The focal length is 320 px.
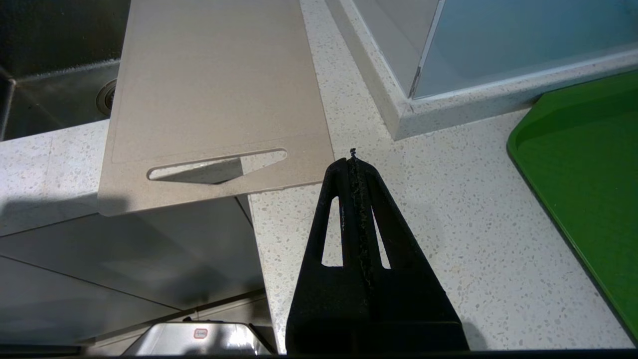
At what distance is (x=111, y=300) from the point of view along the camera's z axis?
2.353ft

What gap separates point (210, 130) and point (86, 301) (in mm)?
566

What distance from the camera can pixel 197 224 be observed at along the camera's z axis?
0.42 m

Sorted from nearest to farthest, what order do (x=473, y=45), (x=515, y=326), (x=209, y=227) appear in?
1. (x=515, y=326)
2. (x=473, y=45)
3. (x=209, y=227)

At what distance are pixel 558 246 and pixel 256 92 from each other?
0.37 m

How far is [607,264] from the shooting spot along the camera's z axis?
27.7 centimetres

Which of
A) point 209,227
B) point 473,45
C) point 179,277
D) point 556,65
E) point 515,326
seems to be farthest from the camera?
point 179,277

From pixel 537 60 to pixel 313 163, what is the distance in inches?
10.14

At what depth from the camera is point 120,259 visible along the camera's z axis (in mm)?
503

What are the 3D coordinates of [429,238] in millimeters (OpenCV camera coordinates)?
(105, 53, 299)

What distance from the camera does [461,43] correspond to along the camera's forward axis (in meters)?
0.28

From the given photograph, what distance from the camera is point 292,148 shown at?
362 mm

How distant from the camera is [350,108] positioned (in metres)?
0.40

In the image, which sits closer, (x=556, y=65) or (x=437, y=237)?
(x=437, y=237)

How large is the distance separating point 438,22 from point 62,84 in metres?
0.82

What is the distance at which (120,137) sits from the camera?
0.39 m

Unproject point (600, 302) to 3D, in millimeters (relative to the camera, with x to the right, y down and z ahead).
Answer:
(235, 100, 263)

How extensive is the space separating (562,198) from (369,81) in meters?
0.24

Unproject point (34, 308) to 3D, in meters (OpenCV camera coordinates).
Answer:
(-0.575, 0.258, 0.650)

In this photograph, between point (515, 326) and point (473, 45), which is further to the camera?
point (473, 45)

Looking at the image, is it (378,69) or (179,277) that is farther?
(179,277)

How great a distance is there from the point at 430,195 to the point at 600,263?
154 mm

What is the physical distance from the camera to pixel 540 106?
0.35 m
